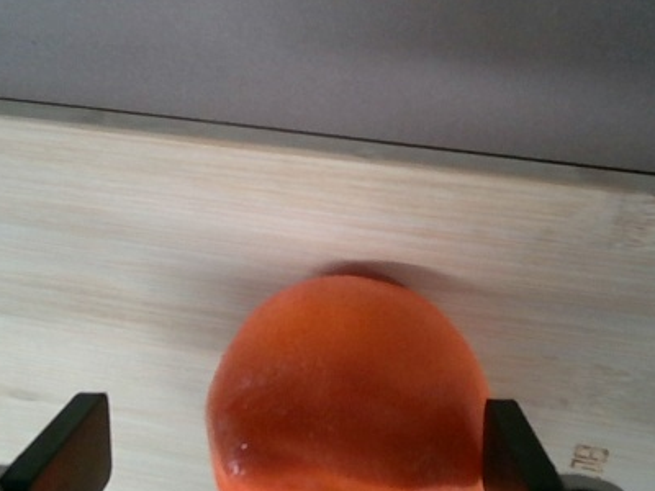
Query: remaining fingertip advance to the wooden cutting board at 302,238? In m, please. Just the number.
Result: 0.023
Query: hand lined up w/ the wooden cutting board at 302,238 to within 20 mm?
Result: No
